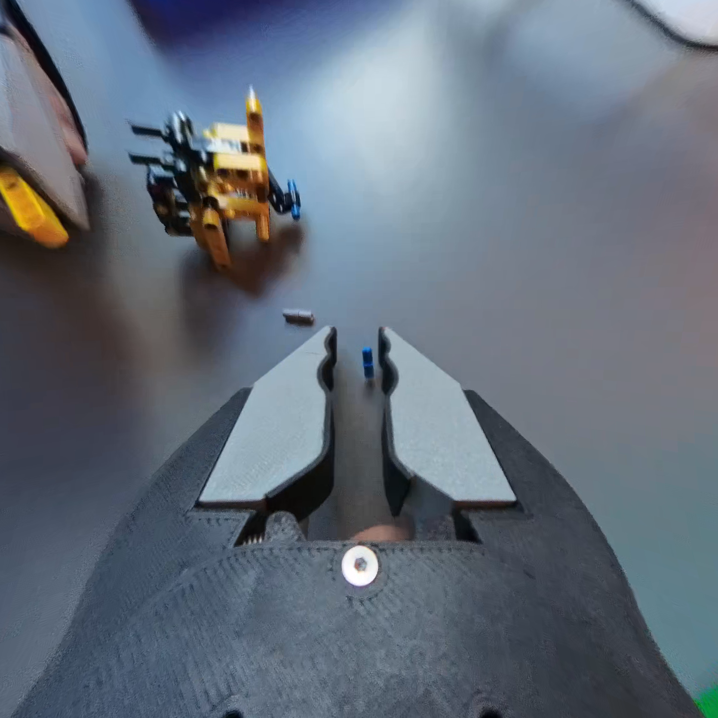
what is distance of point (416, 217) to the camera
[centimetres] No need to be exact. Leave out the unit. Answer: 18
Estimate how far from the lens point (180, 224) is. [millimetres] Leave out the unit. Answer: 157
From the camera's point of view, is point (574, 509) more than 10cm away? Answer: no
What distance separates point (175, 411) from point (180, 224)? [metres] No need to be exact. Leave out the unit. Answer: 0.10
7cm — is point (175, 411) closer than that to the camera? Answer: no
